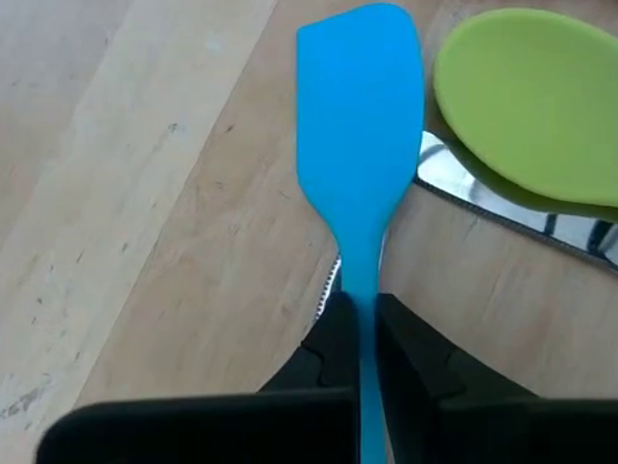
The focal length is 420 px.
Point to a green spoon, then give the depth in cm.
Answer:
(556,116), 9.3 cm

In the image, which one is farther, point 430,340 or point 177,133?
point 177,133

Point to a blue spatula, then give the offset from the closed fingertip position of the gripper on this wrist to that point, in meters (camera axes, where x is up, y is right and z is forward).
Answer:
[354, 116], offset (0.049, -0.003, -0.003)

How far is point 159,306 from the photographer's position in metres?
0.113

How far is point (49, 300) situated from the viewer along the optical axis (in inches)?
4.65

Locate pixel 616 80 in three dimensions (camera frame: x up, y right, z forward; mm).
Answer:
(34, 69, 91)

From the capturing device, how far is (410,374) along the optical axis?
6.8 cm

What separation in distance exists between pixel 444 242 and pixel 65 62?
0.118 metres

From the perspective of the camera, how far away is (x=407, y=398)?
0.233 feet

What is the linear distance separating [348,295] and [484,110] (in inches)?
2.13

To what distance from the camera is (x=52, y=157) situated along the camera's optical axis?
122 mm

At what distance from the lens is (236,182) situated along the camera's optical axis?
112mm

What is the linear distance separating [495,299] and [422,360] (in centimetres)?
3.8

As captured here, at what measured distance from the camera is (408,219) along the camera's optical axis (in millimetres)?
102

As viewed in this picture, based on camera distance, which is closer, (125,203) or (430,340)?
(430,340)

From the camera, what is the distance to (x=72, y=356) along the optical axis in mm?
116

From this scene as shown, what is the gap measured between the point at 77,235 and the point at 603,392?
139mm

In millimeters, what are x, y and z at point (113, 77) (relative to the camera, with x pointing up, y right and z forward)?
(44, -55, 120)

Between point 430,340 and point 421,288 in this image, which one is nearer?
point 430,340

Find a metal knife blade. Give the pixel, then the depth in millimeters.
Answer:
[556,226], 95 millimeters
